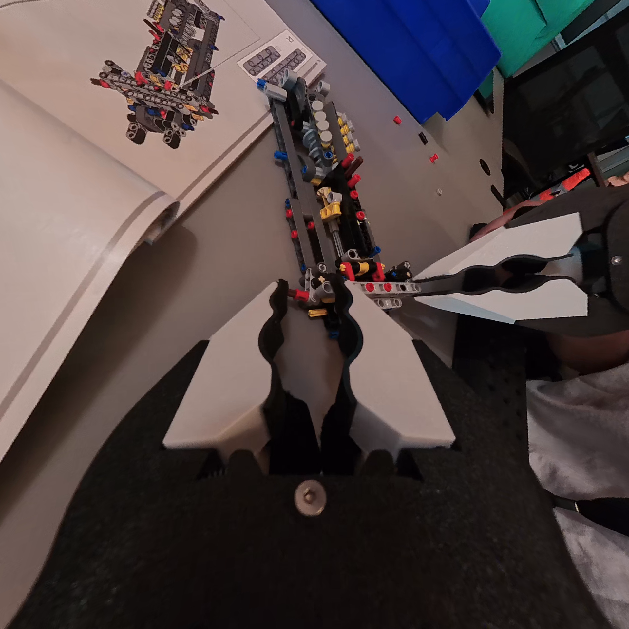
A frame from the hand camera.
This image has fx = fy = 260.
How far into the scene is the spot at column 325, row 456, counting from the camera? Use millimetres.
about 151 mm
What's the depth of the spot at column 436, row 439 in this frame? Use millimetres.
about 64 mm
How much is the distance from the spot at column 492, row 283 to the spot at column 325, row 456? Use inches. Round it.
about 10 in
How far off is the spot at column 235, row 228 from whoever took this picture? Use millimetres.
about 163 mm
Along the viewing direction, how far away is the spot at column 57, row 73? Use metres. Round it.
about 0.13 m
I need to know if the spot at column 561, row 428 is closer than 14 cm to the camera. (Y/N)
N
